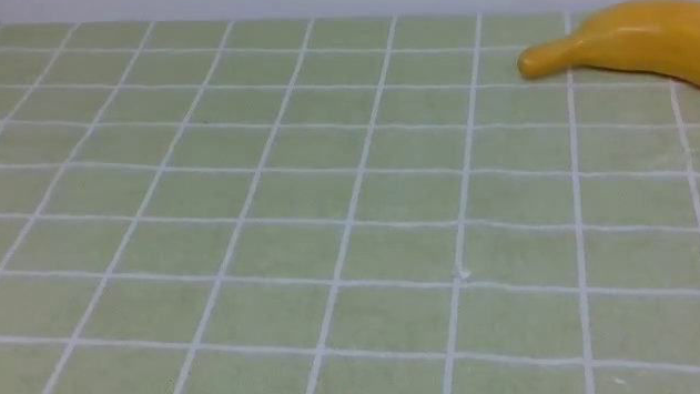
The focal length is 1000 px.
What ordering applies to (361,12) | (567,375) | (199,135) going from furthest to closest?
(361,12) > (199,135) > (567,375)

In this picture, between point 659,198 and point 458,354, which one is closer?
point 458,354

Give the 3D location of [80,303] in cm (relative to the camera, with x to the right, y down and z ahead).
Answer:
(-10.2, 4.1, 37.8)

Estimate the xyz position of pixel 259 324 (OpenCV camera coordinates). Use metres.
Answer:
(-0.033, 0.047, 0.363)

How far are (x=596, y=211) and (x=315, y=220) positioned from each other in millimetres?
114

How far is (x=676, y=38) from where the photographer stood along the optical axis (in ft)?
1.519

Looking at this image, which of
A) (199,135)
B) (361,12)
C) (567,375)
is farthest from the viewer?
(361,12)

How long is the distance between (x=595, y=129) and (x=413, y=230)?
0.109m

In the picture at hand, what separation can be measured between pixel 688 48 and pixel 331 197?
0.582ft

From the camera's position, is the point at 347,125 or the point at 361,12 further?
the point at 361,12

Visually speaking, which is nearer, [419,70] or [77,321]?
[77,321]

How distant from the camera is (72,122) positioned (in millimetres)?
487

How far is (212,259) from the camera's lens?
1.297 feet

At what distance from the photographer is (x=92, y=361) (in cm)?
35.2

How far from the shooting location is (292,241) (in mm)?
402

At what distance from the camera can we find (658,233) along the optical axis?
39.3cm

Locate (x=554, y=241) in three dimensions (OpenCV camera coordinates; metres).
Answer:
(0.080, 0.017, 0.393)

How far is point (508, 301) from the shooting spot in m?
0.366

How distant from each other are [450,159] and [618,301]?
0.110 m

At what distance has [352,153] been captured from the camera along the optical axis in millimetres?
452

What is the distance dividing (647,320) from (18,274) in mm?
240

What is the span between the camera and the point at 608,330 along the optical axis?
35.1 cm

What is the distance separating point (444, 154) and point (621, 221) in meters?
0.085
